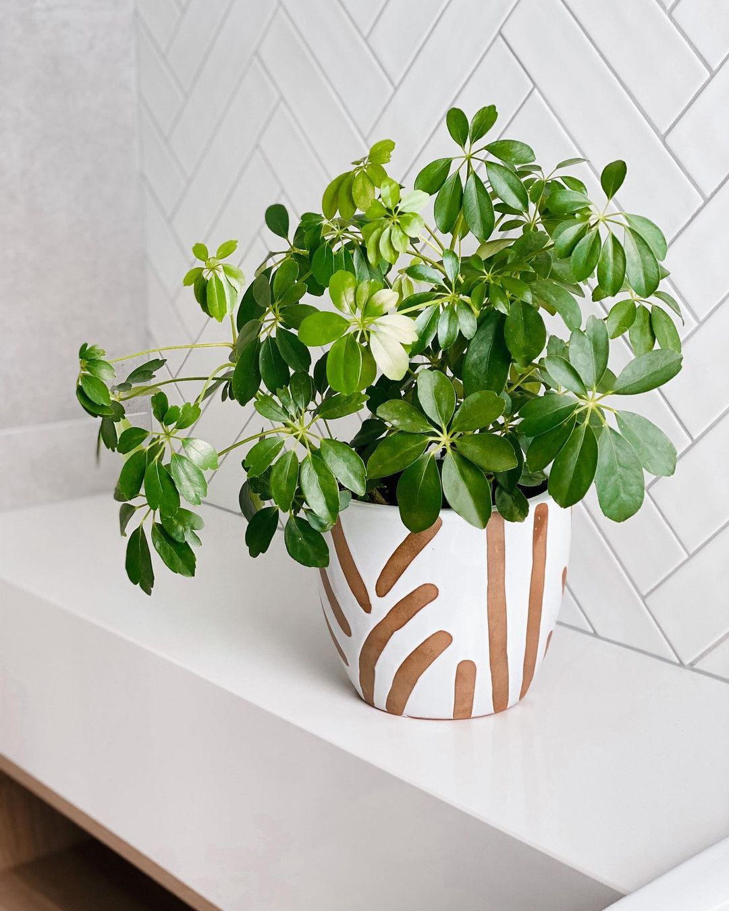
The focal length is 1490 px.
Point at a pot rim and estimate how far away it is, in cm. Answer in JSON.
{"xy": [444, 512], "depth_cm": 104.0}
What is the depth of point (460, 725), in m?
1.08
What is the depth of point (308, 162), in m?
1.47
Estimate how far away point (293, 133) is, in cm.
148.1
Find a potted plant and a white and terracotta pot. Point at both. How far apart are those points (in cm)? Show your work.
Potted plant: at (427, 411), depth ≈ 95.3 cm
White and terracotta pot: at (445, 606), depth ≈ 104.3 cm
Offset in the image plane ≈ 13.5 cm
Depth offset = 104.3 - 95.3 = 9.0 cm
Distance = sqrt(offset in the image plane^2 + depth offset^2) = sqrt(13.5^2 + 9.0^2) = 16.2 cm
